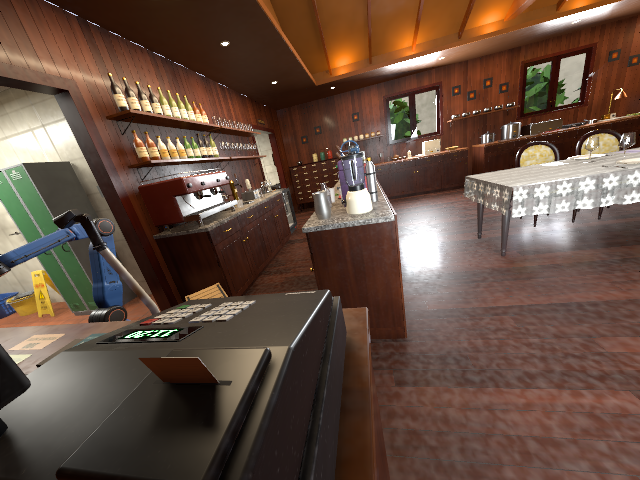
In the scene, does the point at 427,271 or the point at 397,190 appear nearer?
the point at 427,271

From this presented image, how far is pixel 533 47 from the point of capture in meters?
4.826

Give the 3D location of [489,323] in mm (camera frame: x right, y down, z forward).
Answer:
(1174, 578, 1602)

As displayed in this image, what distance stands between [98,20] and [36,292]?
11.262 ft

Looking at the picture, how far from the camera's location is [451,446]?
101.3cm

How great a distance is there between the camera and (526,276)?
6.563ft

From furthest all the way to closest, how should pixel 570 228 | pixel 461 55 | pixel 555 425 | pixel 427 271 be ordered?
pixel 461 55 → pixel 570 228 → pixel 427 271 → pixel 555 425

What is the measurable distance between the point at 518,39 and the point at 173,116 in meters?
6.234

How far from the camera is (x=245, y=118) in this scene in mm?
4359

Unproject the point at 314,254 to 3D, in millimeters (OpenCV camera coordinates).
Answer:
(-36, 94, 1506)

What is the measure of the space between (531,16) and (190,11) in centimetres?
546.9

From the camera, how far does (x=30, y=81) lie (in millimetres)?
1502

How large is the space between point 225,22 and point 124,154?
1.598 meters

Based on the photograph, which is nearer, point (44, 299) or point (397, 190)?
point (44, 299)

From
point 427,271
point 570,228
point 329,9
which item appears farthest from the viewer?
point 329,9

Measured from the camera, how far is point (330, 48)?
4.272 metres

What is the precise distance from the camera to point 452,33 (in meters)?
4.217

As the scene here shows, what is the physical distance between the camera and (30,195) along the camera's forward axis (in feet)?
7.870

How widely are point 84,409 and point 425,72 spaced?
6.943 metres

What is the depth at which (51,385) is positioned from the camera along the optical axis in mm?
254

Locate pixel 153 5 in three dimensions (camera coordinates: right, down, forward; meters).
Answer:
(-1.349, -1.901, 1.876)

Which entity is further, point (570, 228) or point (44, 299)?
point (44, 299)

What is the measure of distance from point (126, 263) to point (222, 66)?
9.593 feet
